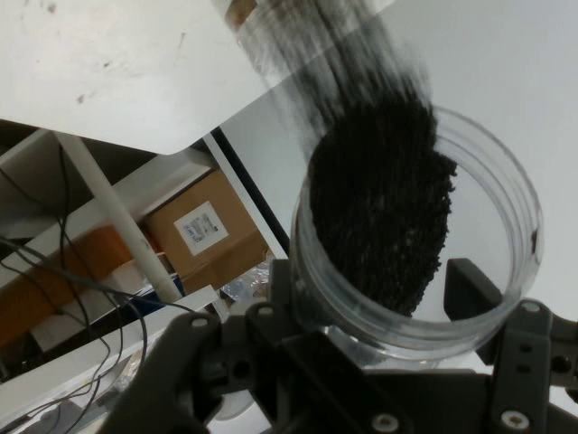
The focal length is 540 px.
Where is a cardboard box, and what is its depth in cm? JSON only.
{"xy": [211, 241], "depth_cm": 126.3}
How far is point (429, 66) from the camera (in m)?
0.795
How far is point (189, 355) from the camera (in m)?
0.121
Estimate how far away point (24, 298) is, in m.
1.167
